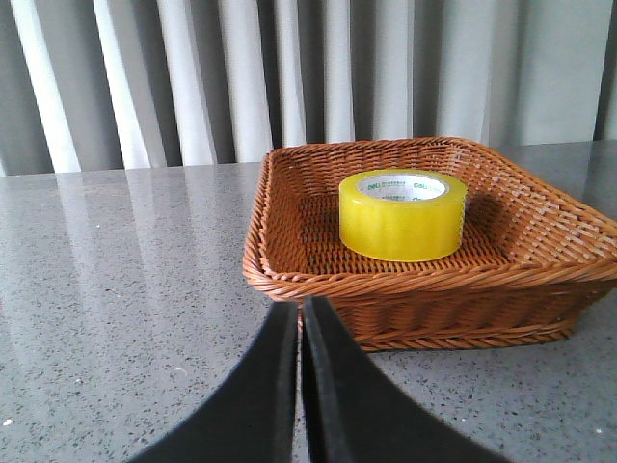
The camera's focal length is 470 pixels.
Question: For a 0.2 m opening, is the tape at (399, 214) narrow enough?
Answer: yep

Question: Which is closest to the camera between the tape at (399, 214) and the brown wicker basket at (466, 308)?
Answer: the brown wicker basket

